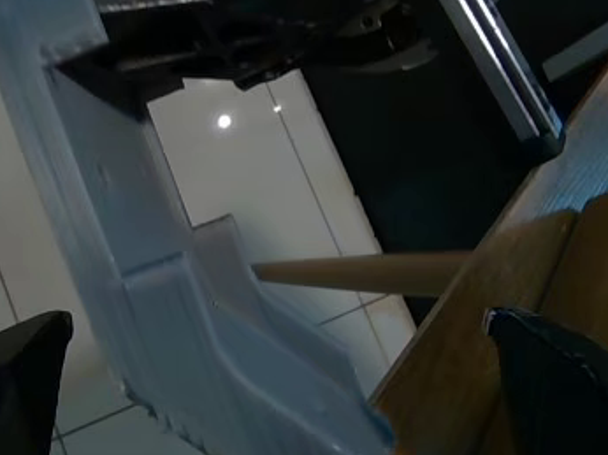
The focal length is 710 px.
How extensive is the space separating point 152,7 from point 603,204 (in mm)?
383

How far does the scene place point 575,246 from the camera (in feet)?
1.37

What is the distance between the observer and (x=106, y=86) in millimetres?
113

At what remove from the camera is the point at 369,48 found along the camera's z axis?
5.85 inches

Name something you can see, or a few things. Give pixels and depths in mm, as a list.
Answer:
- plastic scrap [187, 345]: 101 mm

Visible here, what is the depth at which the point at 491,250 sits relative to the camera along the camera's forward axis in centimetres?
38.5

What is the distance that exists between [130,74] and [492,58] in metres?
0.06

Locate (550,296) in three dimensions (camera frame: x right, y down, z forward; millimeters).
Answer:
(130, 36, 395)

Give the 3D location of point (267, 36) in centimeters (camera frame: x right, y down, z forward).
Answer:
(-0.6, -3.2, 11.8)

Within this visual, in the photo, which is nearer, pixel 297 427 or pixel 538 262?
pixel 297 427

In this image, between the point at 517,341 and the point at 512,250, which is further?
the point at 512,250

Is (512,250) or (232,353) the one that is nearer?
(232,353)

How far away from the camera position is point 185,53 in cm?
11.1

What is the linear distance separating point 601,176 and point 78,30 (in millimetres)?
422

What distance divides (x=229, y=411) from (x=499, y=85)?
2.66 inches

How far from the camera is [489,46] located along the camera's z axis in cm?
11.9

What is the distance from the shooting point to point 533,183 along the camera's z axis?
0.42m

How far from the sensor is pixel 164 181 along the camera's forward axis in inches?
4.87
